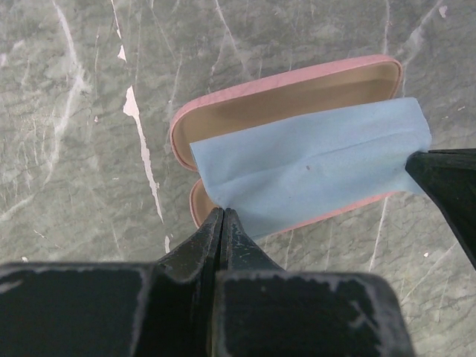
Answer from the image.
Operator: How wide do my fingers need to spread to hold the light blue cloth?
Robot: Roughly 54 millimetres.
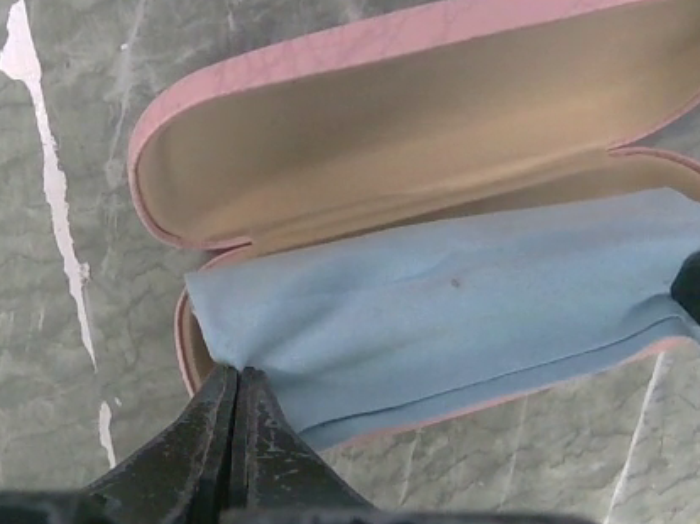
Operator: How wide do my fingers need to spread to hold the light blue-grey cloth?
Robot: Roughly 45 millimetres.
